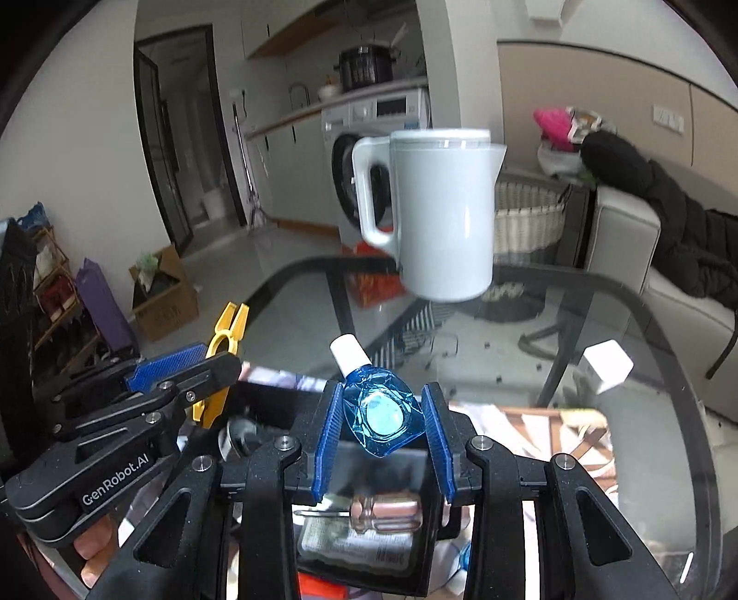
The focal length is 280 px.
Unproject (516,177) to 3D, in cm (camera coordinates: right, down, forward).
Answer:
(54.4, -57.7, 95.2)

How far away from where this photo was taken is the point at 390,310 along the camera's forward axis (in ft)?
1.244

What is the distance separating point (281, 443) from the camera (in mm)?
80

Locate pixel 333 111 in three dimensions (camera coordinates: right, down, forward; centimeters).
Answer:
(-23.6, -101.2, 109.2)

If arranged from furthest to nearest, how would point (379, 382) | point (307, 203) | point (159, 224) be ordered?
point (307, 203), point (159, 224), point (379, 382)

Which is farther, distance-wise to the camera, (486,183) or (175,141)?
(175,141)

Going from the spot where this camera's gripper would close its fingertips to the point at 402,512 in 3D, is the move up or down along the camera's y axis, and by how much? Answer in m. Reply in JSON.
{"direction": "down", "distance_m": 0.076}

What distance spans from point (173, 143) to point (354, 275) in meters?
3.098

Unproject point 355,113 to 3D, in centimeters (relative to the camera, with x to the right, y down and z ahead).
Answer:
(-11.8, -92.6, 101.9)

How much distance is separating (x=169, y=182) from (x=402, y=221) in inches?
109.49

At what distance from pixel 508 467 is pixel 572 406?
219mm

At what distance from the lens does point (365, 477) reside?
0.650 feet

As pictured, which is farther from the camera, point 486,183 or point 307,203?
point 307,203

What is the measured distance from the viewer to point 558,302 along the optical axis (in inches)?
13.80

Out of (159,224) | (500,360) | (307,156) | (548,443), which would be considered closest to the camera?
(548,443)

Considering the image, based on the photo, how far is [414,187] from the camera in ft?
1.026

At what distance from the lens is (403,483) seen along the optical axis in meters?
0.192

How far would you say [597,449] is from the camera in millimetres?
178

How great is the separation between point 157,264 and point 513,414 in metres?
1.556

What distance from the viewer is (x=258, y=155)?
73.33 inches

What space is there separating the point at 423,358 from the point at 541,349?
0.139m

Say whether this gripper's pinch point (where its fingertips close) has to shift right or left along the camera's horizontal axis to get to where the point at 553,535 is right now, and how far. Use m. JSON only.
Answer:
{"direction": "right", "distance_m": 0.045}

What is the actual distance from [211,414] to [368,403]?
0.306ft

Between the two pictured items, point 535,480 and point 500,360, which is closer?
point 535,480

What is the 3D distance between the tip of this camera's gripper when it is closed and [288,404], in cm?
10.4

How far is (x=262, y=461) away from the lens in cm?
7.1

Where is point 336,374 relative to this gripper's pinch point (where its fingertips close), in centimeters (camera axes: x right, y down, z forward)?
(-5.0, 2.2, 17.0)
